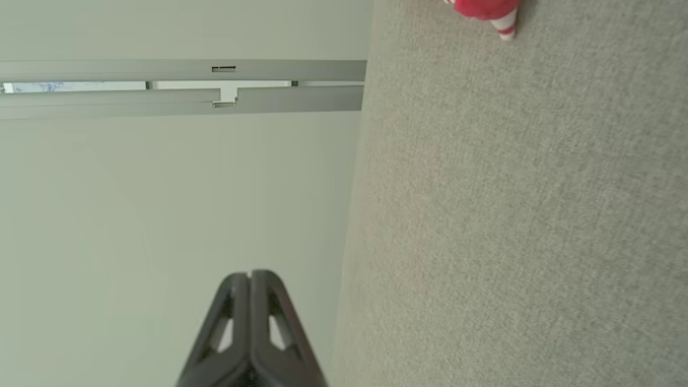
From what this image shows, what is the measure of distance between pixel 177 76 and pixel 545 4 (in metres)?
0.601

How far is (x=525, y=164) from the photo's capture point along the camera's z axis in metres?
0.230

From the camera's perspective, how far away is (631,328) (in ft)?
0.596

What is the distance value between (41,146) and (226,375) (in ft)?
2.499

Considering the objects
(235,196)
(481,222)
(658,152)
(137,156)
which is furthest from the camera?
(235,196)

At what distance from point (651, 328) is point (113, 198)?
0.747 metres

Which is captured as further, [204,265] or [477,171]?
[204,265]

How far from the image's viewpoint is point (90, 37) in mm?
669

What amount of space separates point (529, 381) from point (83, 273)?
770mm

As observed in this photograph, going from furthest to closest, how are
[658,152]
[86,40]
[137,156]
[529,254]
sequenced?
[137,156], [86,40], [529,254], [658,152]

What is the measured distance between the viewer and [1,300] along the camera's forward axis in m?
0.759

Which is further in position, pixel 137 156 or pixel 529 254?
pixel 137 156

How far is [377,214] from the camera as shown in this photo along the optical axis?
40.4 centimetres

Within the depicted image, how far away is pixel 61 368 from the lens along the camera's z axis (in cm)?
84.7

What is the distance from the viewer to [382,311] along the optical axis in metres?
0.392

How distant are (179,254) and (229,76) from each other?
0.311 metres

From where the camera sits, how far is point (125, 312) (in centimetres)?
84.2

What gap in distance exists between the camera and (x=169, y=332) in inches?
34.78

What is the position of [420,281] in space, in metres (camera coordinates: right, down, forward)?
(0.046, 0.055, 0.324)

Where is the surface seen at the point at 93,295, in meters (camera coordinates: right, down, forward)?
(-0.441, 0.178, 0.809)

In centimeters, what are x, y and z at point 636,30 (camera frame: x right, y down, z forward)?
(8.9, -5.0, 18.2)

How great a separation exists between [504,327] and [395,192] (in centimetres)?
14.5

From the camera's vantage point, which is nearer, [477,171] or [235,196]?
[477,171]
